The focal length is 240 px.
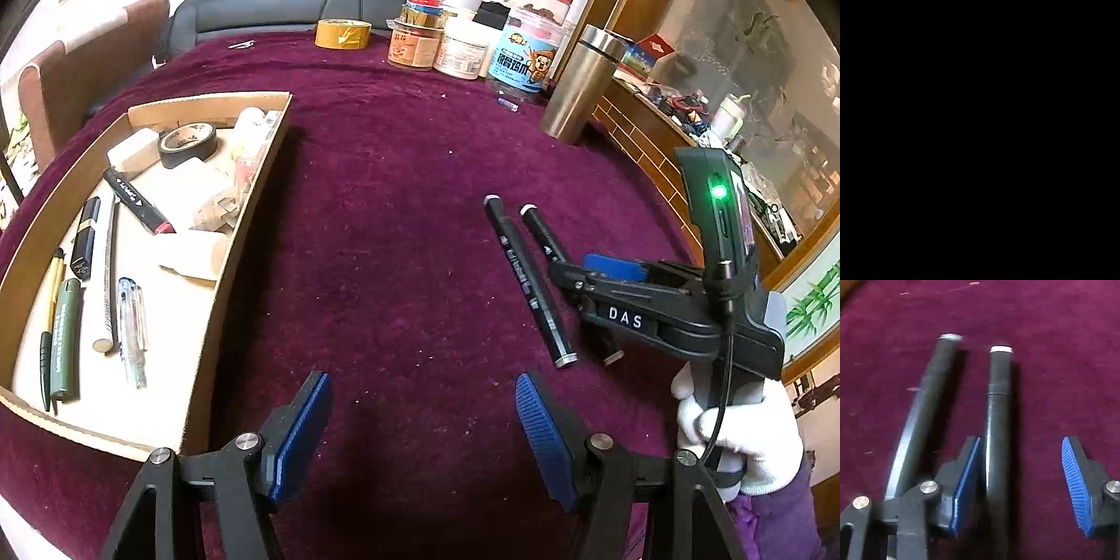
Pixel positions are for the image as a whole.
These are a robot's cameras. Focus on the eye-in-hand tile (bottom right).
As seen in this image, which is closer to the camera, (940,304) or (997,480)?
(997,480)

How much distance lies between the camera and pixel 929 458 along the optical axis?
14.2 cm

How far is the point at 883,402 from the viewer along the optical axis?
0.534 feet

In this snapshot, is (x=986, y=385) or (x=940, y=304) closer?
(x=986, y=385)

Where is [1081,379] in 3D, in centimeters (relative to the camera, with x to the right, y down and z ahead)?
(6.9, -2.7, 15.0)

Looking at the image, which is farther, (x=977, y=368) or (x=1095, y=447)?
(x=977, y=368)

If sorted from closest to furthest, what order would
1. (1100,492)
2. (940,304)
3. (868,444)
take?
1. (1100,492)
2. (868,444)
3. (940,304)

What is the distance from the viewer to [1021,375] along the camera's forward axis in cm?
15.7

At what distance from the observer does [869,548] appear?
6.2 cm

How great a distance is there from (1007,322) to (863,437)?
5.56 inches

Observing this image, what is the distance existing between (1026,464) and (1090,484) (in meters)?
0.054

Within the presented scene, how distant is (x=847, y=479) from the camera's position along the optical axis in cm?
14.2

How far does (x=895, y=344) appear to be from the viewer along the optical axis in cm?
18.5

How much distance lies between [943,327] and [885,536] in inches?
6.33

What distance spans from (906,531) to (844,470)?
10.5cm

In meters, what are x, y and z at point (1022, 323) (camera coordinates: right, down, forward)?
(0.033, -0.078, 0.177)

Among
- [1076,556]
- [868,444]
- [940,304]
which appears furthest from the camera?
[940,304]

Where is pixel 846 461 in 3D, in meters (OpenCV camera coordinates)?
(-0.096, 0.033, 0.147)

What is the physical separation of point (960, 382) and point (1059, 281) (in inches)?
5.83

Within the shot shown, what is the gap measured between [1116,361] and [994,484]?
125 millimetres

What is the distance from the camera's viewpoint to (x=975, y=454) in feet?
0.376

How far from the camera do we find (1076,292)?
0.188 m

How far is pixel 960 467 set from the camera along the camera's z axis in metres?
0.103
